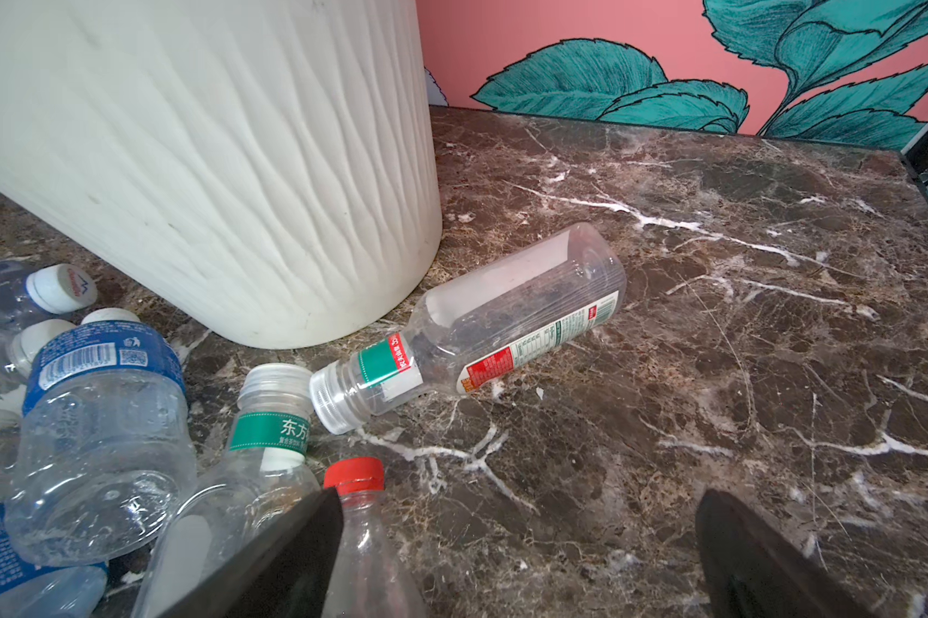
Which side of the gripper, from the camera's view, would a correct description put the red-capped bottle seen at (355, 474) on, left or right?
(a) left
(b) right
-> a
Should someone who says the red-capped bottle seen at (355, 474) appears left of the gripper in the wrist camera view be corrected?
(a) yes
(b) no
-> b
